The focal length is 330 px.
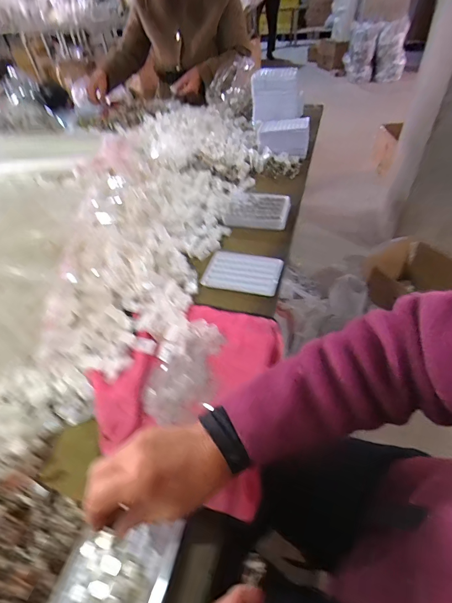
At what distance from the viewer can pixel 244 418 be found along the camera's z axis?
0.983 ft

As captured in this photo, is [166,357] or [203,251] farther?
[203,251]

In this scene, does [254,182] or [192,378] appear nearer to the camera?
[192,378]

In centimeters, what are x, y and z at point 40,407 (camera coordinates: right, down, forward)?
(-24.3, 13.9, 42.5)

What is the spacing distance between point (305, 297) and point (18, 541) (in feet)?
3.799

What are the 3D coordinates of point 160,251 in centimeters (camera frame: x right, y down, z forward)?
(-12.3, -9.3, 61.0)

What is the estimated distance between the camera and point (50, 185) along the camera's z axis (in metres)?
0.626

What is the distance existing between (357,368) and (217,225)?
0.473 metres

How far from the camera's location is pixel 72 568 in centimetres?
31.7

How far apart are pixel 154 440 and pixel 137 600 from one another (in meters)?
0.148

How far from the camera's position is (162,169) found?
78.0cm

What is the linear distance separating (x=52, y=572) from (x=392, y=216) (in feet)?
6.576

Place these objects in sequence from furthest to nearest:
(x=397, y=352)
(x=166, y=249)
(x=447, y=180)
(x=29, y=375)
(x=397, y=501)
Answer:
(x=447, y=180)
(x=166, y=249)
(x=29, y=375)
(x=397, y=501)
(x=397, y=352)

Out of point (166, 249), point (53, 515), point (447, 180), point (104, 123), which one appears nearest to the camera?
point (53, 515)

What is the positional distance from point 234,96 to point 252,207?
0.699 meters

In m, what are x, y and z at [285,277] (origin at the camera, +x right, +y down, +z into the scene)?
(0.248, -0.101, 1.359)

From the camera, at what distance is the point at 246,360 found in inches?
18.58

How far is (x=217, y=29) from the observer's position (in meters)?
1.233

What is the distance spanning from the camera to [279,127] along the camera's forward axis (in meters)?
0.855

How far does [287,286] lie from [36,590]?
117.0 cm

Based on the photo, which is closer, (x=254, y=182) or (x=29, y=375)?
(x=29, y=375)

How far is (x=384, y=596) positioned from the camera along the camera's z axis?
329 millimetres

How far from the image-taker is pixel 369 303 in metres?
1.182
